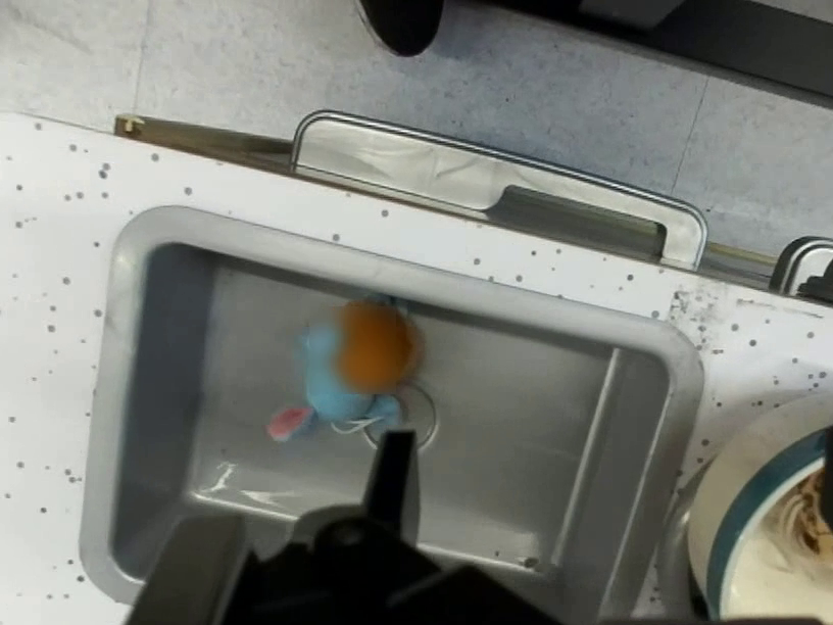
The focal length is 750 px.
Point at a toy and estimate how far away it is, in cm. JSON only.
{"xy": [359, 350], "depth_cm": 35.0}
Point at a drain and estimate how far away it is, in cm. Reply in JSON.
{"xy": [419, 406], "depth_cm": 39.4}
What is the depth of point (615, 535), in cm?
34.4
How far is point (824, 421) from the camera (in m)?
0.32
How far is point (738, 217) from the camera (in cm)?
86.5
